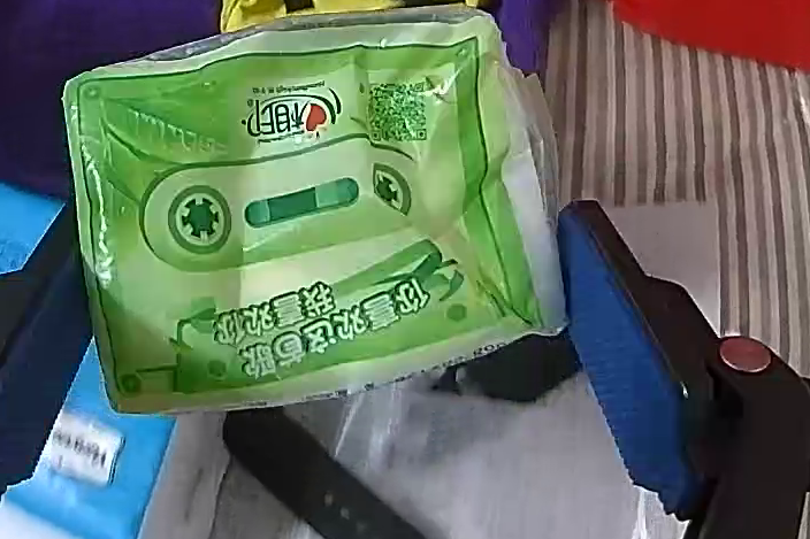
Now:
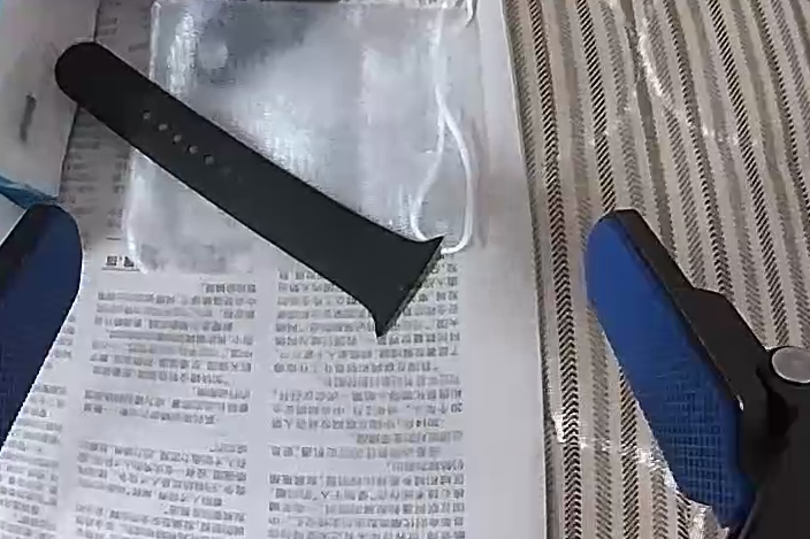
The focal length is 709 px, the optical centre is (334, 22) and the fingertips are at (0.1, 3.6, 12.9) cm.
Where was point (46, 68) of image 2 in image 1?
[217, 431]
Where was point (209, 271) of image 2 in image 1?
out of view
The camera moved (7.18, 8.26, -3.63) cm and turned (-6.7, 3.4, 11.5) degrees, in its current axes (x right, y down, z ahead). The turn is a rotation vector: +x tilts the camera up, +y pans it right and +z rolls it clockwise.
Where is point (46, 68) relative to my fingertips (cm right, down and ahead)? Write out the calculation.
Same point in image 1: (217, 431)
Lens distortion: too large to triangulate
Depth by eye ≈ 21.7 cm
Right of the camera ≈ -9.4 cm
Down from the camera ≈ 1.5 cm
Offset = (right, down, depth) - fingertips = (-9.4, 1.5, 21.7) - (0.1, 3.6, 12.9) = (-9.5, -2.1, 8.8) cm
Would the fingertips close on that exact spot? no
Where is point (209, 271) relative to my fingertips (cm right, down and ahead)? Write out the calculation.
Same point in image 1: out of view, so can't triangulate
Depth by eye ≈ 19.8 cm
Right of the camera ≈ -3.7 cm
Down from the camera ≈ 7.3 cm
Offset = (right, down, depth) - fingertips = (-3.7, 7.3, 19.8) - (0.1, 3.6, 12.9) = (-3.8, 3.7, 6.9) cm
Would the fingertips close on that exact spot? no
